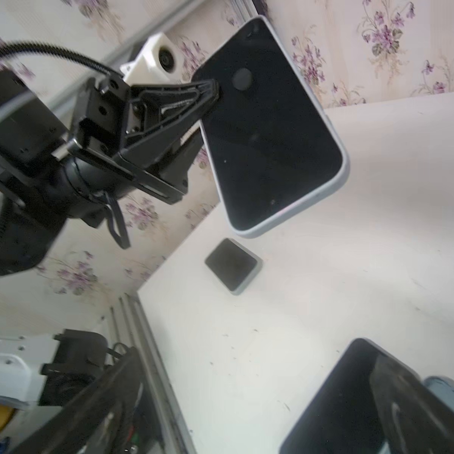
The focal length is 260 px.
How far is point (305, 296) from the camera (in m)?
0.38
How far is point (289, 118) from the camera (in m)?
0.15
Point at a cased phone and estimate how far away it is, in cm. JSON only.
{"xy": [272, 129], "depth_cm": 15.3}
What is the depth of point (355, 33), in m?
0.59
